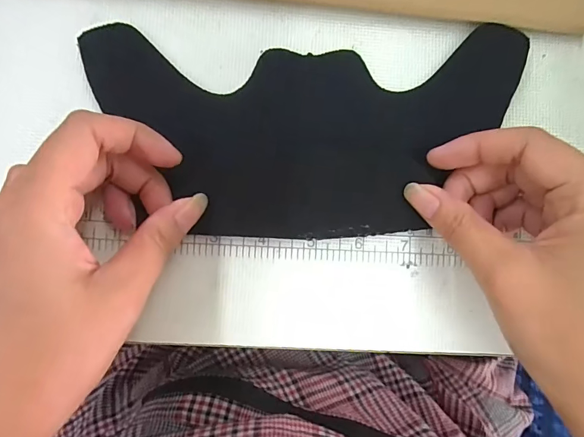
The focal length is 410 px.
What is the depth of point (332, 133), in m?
0.20
